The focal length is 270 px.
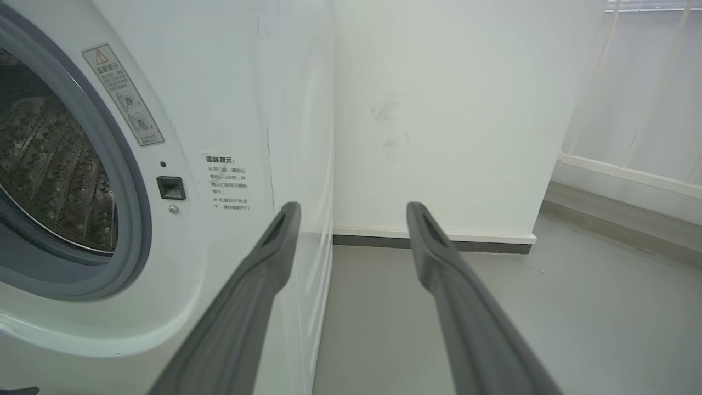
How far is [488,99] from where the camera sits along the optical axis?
0.76 meters

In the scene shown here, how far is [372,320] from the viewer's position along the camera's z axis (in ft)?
2.31

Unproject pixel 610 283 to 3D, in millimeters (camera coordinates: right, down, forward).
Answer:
(835, 283, 827)

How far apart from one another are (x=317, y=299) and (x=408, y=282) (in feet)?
1.25

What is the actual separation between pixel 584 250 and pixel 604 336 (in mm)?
419

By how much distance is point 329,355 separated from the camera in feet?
2.02

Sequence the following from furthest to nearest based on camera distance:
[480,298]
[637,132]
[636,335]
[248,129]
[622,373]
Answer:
[637,132]
[636,335]
[622,373]
[248,129]
[480,298]

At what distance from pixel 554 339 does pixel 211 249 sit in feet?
2.68

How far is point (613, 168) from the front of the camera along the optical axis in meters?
1.18

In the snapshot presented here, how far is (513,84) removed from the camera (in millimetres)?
733

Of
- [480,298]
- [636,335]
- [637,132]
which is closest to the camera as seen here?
[480,298]

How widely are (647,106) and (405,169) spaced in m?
1.10

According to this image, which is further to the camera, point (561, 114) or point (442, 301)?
point (561, 114)

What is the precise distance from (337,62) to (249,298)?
786 mm

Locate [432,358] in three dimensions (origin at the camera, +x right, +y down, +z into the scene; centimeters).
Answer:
(19.0, 37.2, 60.9)

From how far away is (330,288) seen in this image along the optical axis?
80.5 cm

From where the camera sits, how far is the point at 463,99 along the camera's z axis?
2.499ft

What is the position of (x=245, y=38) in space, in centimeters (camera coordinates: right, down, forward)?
(-6.8, -10.3, 17.5)

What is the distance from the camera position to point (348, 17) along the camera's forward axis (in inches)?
27.75

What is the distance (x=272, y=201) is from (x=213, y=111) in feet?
0.27

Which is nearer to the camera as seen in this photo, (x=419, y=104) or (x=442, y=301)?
(x=442, y=301)

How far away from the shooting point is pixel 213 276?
0.27 meters

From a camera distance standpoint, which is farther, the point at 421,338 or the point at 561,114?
the point at 561,114
